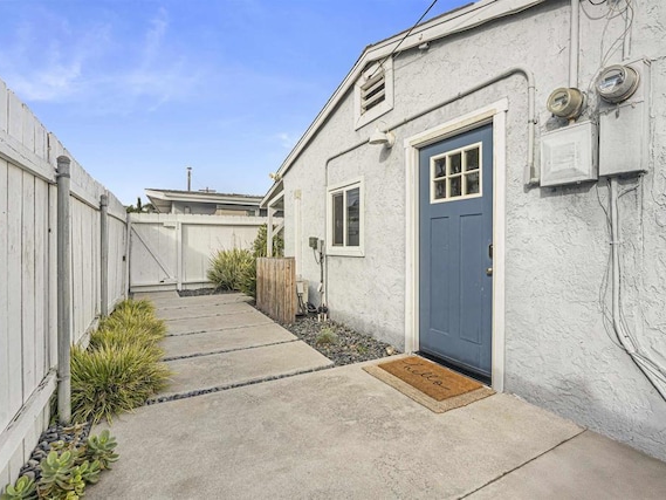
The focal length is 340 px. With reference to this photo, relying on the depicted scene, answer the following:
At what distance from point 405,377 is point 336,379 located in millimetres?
713

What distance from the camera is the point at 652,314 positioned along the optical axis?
6.99 feet

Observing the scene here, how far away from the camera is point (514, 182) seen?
2.97m

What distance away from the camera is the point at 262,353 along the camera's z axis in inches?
176

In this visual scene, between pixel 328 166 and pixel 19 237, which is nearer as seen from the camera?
pixel 19 237

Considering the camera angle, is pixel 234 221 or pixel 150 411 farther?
pixel 234 221

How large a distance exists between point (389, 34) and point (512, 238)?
320 cm

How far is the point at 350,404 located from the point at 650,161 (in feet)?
9.30

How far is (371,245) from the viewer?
498 cm

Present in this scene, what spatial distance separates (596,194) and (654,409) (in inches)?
57.2

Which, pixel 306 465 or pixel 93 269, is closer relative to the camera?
pixel 306 465

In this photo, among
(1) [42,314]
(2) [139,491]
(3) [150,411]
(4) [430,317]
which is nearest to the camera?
(2) [139,491]

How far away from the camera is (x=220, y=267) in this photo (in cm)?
1011

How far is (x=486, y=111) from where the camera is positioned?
3173 mm

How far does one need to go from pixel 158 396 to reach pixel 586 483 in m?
3.35

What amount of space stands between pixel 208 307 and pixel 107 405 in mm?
4807

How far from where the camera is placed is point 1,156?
6.13 feet

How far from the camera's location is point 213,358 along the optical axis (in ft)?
14.0

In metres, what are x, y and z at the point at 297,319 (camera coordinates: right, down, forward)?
(-0.65, 1.30, 6.46)

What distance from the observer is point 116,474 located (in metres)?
2.15

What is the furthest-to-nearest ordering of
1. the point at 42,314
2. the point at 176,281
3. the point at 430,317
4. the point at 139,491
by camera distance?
the point at 176,281 → the point at 430,317 → the point at 42,314 → the point at 139,491

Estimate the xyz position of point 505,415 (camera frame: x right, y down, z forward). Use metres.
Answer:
(1.39, 1.33, 2.70)

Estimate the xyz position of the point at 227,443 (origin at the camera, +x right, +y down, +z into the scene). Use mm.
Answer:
(-744, 1372, 2467)
